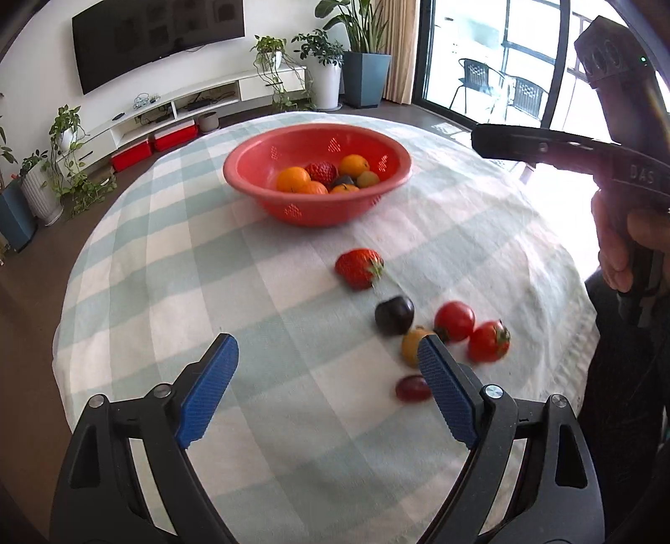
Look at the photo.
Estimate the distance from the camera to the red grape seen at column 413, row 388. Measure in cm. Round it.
~14cm
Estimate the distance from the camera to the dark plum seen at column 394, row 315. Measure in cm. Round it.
~17cm
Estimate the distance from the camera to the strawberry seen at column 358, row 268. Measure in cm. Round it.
~19cm
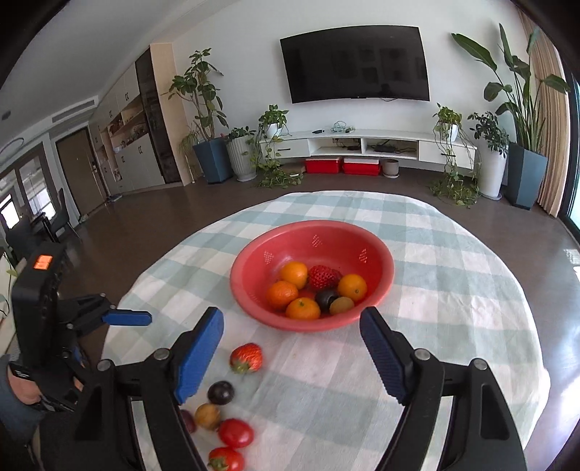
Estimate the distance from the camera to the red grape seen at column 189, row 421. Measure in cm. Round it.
~16cm
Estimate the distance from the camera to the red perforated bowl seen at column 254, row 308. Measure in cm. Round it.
~21cm
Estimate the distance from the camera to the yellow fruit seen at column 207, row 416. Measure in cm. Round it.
~16cm
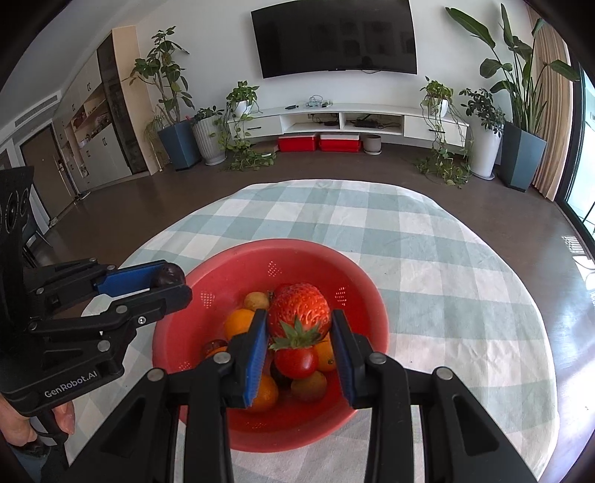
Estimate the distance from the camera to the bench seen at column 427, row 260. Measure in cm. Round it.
~26cm
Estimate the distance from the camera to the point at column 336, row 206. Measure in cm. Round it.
~37cm
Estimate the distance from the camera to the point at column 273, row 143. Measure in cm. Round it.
~197cm
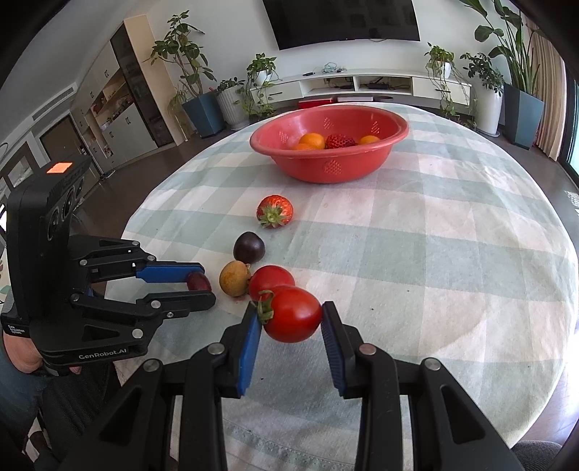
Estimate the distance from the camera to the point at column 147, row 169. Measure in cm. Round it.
~240cm
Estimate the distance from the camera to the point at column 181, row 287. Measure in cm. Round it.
~19cm
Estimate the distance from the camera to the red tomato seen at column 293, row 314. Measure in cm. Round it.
~10cm
